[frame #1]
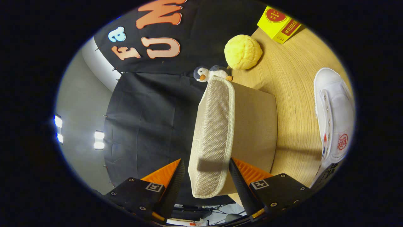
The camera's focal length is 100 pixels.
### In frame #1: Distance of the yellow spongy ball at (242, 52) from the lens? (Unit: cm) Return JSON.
{"result_cm": 24.4}

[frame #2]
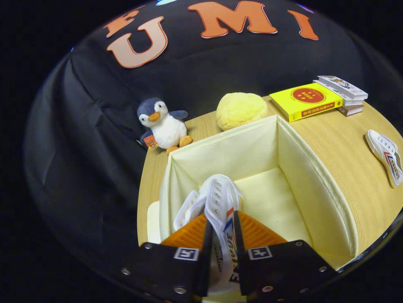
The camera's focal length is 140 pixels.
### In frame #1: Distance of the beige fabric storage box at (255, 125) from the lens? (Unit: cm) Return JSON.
{"result_cm": 18.3}

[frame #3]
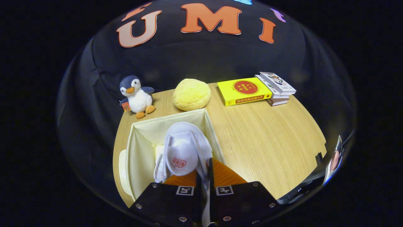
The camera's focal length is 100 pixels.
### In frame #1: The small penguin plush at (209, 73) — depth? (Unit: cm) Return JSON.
{"result_cm": 50.9}

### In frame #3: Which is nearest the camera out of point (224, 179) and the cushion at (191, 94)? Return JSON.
{"result": "point (224, 179)"}

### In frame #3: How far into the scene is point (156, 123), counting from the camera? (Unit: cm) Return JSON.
{"result_cm": 23.1}

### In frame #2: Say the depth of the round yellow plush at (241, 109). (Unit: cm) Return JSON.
{"result_cm": 34.4}

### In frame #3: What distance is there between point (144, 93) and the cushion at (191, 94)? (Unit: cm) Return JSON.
{"result_cm": 22.7}

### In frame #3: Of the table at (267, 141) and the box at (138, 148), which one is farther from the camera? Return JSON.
{"result": "table"}

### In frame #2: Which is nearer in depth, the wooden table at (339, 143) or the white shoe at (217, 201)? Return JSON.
{"result": "white shoe"}

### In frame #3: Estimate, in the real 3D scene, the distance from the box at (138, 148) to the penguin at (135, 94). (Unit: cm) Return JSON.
{"result_cm": 28.6}

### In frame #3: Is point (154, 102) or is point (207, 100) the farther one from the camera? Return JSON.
{"result": "point (154, 102)"}

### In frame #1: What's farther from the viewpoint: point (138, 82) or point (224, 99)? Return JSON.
{"result": "point (138, 82)"}

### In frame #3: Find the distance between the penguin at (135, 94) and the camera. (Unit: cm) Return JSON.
{"result_cm": 37.0}

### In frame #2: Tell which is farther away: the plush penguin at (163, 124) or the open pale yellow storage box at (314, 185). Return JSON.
{"result": "plush penguin"}

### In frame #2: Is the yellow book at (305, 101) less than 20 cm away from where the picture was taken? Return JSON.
{"result": false}

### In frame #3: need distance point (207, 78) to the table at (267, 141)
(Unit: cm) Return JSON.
{"result_cm": 56.5}

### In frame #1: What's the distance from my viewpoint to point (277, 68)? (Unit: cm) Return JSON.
{"result_cm": 20.5}

